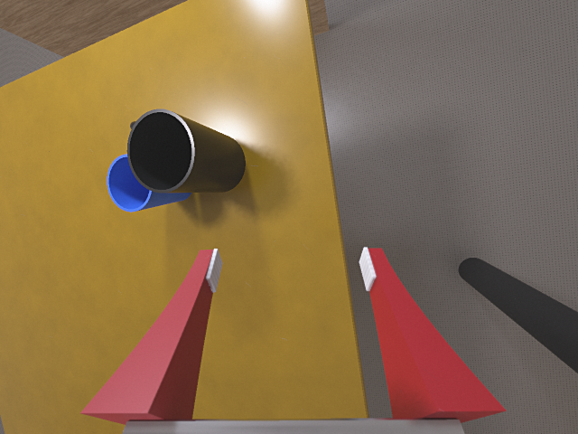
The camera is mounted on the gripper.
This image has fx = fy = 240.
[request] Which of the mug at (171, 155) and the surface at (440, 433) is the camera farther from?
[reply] The mug at (171, 155), by depth.
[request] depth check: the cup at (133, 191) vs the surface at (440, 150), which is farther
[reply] The surface at (440, 150), it's more distant.
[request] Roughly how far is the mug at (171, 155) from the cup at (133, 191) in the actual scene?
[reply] 73mm
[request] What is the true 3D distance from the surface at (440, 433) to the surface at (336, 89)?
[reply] Somewhere around 988mm.
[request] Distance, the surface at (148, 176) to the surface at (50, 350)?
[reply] 505mm
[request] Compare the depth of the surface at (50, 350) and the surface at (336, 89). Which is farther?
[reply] The surface at (336, 89) is the more distant one.
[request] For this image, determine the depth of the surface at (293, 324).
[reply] About 335mm from the camera.
